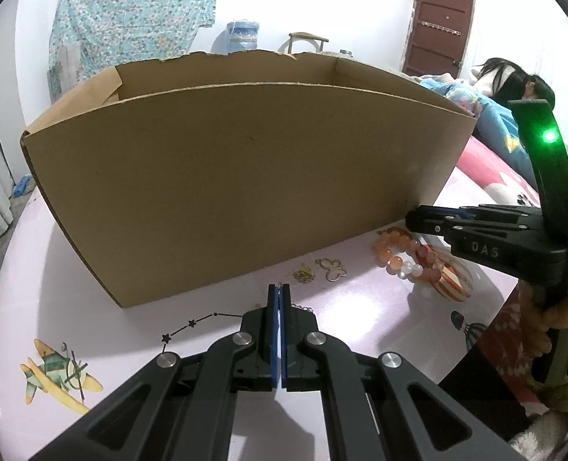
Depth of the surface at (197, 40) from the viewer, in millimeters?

1354 millimeters

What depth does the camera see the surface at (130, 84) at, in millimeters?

194 millimeters

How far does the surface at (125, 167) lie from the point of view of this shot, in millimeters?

70 millimeters

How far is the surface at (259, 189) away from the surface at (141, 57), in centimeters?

200 centimeters

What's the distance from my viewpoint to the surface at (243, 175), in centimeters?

10 centimeters

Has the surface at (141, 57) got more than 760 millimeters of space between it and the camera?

yes

